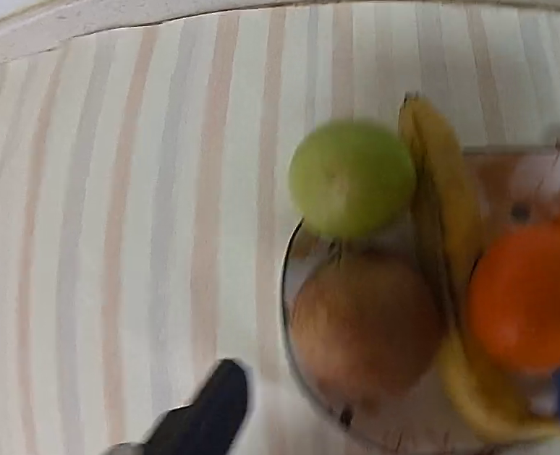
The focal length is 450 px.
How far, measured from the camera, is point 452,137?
197mm

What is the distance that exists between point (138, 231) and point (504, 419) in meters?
0.231

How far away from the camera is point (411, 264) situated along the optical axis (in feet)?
0.600

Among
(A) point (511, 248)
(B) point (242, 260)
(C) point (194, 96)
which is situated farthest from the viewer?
(C) point (194, 96)

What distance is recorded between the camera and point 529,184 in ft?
0.729

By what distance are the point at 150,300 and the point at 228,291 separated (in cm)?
5.1

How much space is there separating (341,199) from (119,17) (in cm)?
25.5

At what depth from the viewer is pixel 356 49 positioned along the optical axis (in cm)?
27.9

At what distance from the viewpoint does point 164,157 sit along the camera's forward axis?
28.1 cm

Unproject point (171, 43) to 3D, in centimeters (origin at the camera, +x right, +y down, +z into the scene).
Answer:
(-8.7, -13.4, 30.4)

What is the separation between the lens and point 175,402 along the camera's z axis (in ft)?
0.794

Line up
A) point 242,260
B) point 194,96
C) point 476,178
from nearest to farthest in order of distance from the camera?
point 476,178, point 242,260, point 194,96

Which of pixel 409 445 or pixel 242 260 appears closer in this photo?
pixel 409 445

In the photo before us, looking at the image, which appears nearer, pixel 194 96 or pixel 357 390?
pixel 357 390

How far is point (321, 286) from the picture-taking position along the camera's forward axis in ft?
0.574

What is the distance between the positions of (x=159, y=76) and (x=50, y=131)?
0.317 feet

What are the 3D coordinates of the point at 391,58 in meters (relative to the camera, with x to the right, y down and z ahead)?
(0.069, -0.113, 0.273)

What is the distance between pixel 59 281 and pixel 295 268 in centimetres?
16.8

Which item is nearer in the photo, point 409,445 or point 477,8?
point 409,445

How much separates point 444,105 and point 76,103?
0.872 ft

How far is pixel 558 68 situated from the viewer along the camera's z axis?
0.835 feet

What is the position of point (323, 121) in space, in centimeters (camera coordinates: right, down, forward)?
(2.5, -6.6, 26.9)

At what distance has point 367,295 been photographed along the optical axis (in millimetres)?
166
